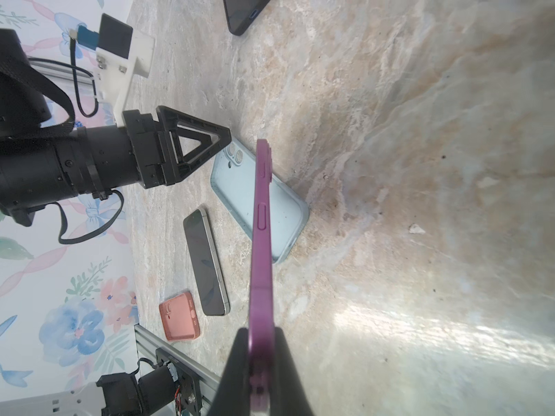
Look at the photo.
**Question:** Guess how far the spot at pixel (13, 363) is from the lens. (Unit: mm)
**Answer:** About 491 millimetres from the camera.

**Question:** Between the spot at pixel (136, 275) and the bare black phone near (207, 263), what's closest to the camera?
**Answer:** The bare black phone near (207, 263) is the nearer one.

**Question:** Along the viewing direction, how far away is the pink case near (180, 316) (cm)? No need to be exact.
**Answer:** About 42 centimetres from the camera.

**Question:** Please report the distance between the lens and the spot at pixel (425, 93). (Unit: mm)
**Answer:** Roughly 152 millimetres.

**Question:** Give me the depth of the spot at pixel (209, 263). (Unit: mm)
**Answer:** Approximately 328 millimetres.

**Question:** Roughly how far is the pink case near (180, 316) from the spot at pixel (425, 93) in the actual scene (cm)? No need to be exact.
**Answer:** Looks like 46 centimetres.

